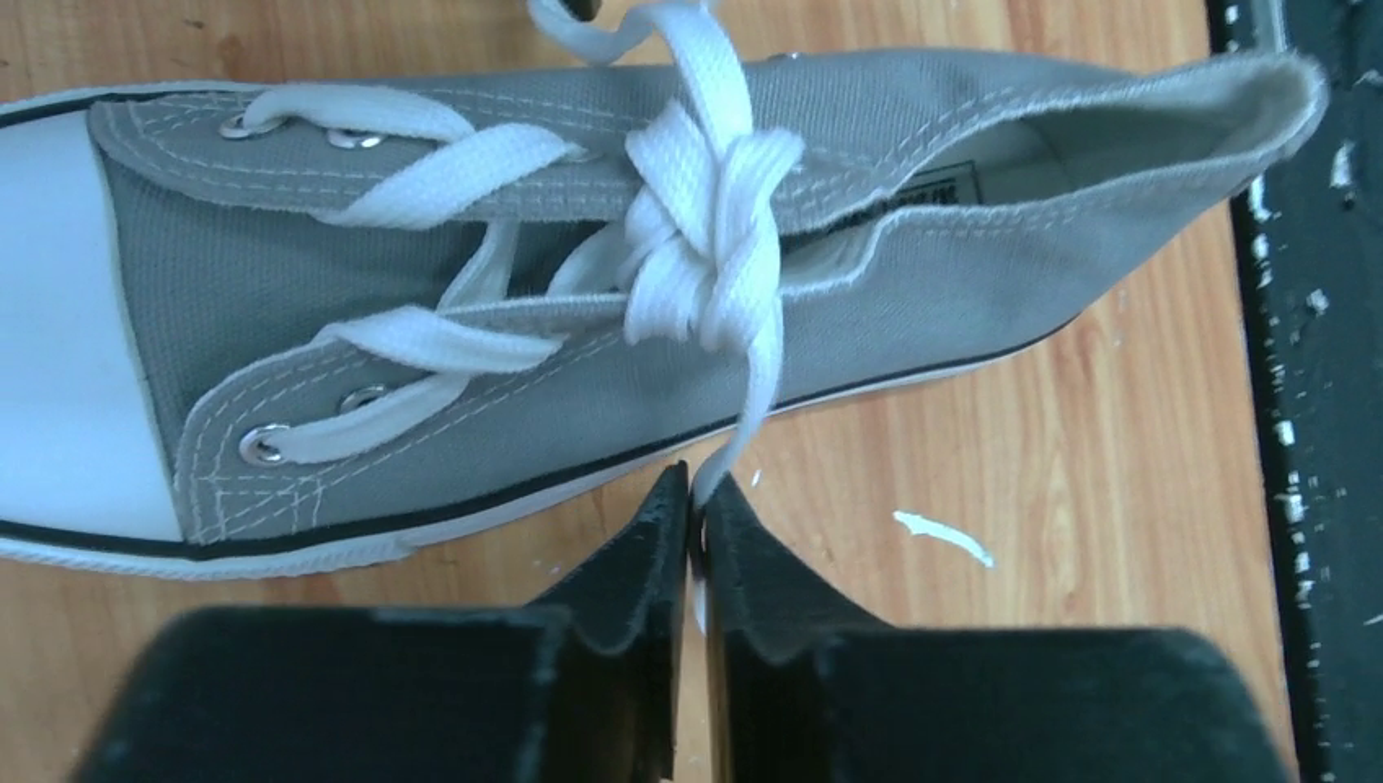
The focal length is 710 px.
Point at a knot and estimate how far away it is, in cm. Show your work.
Pixel: (703, 265)
Endpoints: (626, 219), (777, 234)
Size in pixels = sqrt((777 - 626)**2 + (234 - 219)**2) = 152 px
True size ~ 2.1 cm
Depth = focal length * true size / size in pixels = 710 * 2.1 / 152 = 9.8 cm
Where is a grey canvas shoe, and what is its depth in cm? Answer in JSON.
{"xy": [390, 300], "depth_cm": 11.1}
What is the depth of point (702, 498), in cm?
12.4
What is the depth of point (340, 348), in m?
0.103
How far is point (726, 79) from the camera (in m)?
0.096
